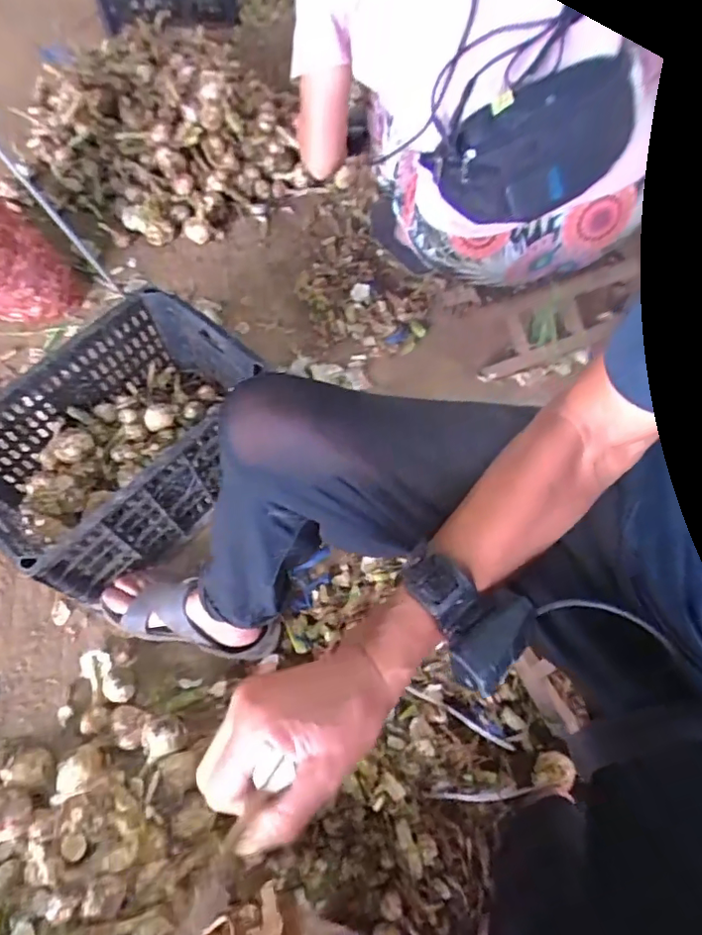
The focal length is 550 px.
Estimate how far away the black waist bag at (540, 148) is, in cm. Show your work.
Opposite edges: (442, 198), (633, 87)
True span ≈ 32.5 cm
Span in pixels = √((633 - 442)² + (198 - 87)²) = 221 px
Depth = focal length × true span / span in pixels = 550 × 32.5 / 221 = 80.9 cm
